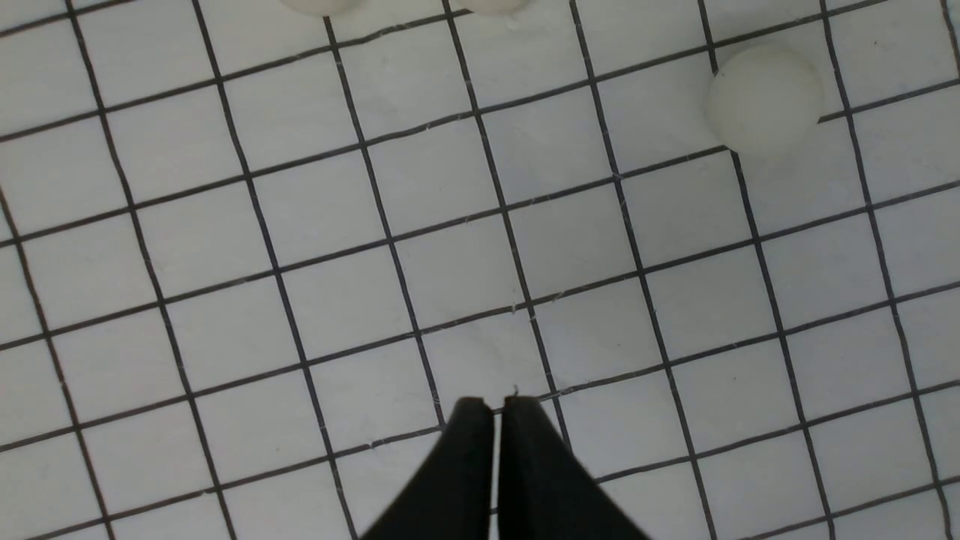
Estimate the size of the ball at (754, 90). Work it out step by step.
Physical span ≈ 3.9 cm
Edges: (727, 63), (803, 139)
Span in pixels = √((803 − 727)² + (139 − 63)²) = 107 px
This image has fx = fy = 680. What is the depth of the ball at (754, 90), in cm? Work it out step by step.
Distance = focal length × physical span / span in pixels = 680 × 3.9 / 107 = 24.8 cm
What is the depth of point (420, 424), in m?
0.278
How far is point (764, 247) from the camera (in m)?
0.275
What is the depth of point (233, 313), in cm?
27.4
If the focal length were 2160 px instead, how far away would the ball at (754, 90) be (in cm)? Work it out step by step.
Distance = focal length × physical span / span in pixels = 2160 × 3.9 / 107 = 78.7 cm
